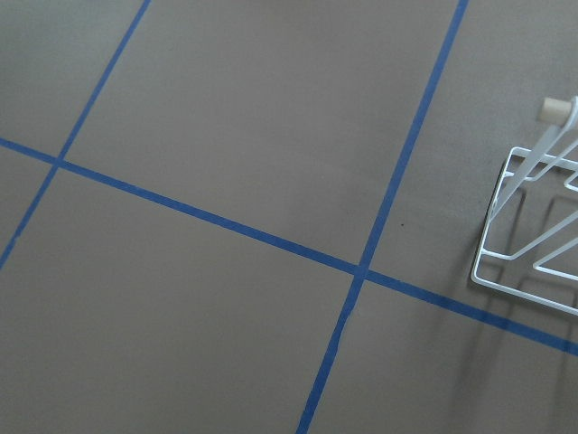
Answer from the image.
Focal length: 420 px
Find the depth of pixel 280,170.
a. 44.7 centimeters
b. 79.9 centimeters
a. 44.7 centimeters
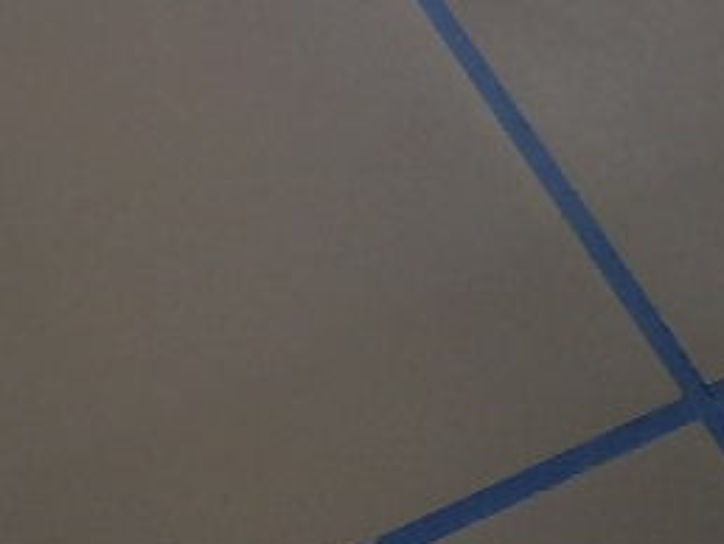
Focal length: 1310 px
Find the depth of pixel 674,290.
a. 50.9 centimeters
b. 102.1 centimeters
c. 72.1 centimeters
a. 50.9 centimeters
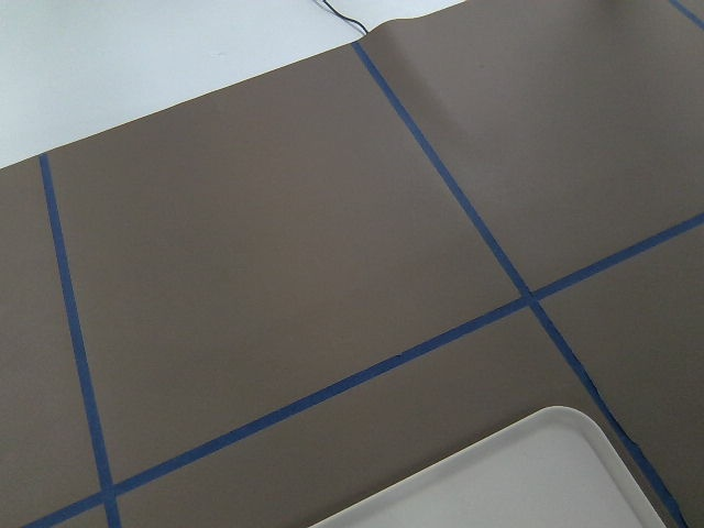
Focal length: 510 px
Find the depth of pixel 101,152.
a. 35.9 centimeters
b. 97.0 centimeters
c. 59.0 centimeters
c. 59.0 centimeters
